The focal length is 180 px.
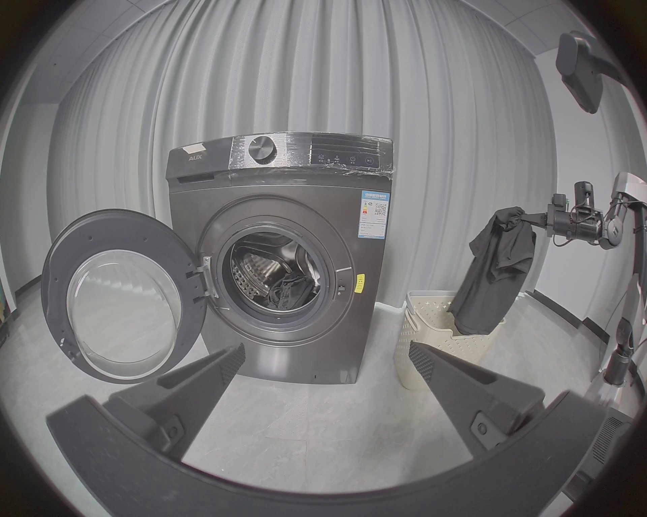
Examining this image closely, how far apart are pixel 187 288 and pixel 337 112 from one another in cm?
102.2

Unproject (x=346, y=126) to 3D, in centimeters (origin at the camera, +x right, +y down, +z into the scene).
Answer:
(11.9, -66.4, 74.8)

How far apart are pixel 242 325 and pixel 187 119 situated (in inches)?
46.55

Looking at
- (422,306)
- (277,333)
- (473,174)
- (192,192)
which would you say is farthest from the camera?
(473,174)

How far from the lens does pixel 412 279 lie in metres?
1.109

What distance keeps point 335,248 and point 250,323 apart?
35.7cm

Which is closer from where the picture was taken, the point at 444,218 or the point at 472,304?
the point at 472,304

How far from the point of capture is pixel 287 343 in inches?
20.93

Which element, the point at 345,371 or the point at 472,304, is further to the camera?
the point at 345,371

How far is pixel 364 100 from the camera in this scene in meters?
0.764

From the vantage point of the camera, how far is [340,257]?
1.443 ft

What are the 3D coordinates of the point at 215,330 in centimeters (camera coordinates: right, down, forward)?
(-37.3, 25.2, 52.3)

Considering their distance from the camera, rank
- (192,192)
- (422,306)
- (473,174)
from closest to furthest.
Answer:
(192,192) → (422,306) → (473,174)

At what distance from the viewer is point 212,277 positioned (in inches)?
18.44

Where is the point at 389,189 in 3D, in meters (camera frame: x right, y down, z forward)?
(0.154, -0.159, 0.376)

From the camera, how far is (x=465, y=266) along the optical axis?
1048mm

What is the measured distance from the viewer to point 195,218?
401mm

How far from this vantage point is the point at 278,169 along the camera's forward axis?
1.175 ft

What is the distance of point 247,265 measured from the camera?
764 millimetres

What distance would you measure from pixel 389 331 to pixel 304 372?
1.901ft

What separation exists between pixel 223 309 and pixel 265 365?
264 millimetres

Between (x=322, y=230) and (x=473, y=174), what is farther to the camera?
(x=473, y=174)

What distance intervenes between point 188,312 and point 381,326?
3.189 feet
